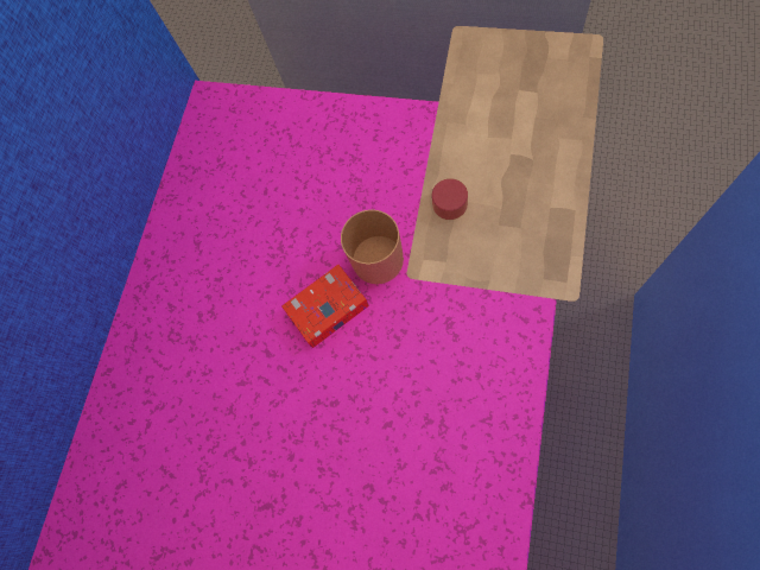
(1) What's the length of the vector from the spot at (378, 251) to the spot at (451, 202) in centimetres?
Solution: ~14 cm
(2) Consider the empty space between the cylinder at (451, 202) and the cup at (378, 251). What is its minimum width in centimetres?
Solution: ~8 cm
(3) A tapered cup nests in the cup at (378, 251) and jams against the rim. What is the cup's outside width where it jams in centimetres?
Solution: ~8 cm
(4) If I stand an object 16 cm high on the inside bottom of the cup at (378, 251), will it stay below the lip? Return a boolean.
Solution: False
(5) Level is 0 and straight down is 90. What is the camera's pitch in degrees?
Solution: ~70 deg
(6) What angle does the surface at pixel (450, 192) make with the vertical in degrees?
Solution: ~90 deg
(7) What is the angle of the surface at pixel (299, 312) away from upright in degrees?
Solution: ~90 deg
